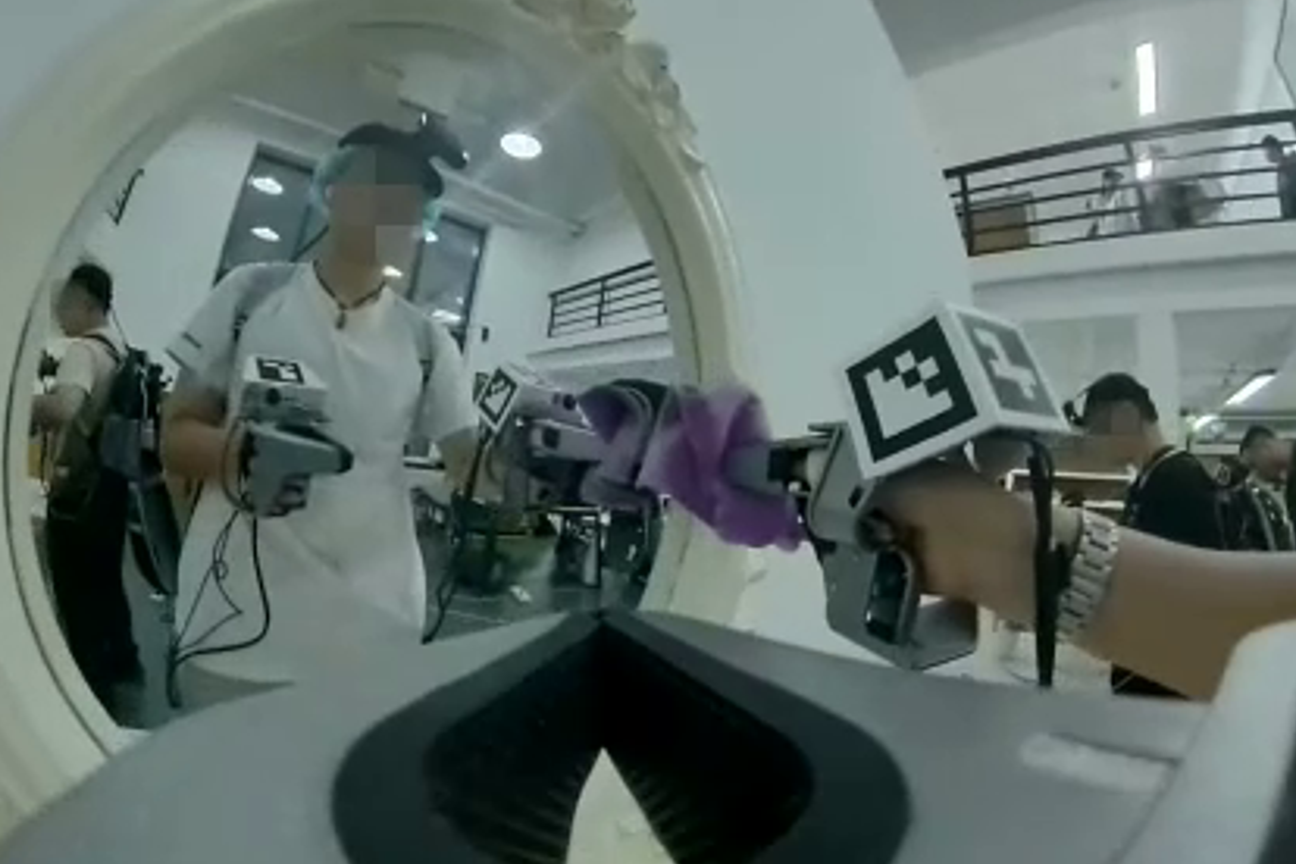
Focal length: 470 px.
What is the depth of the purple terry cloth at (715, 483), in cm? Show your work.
Real size ≈ 10.9 cm
Edge pixels: (684, 393), (735, 541)
Size in pixels = sqrt((735 - 684)^2 + (541 - 393)^2) = 157 px
Depth = focal length * real size / size in pixels = 470 * 10.9 / 157 = 32.6 cm
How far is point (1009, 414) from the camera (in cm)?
15.1
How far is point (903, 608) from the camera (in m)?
0.185
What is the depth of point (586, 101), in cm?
33.1
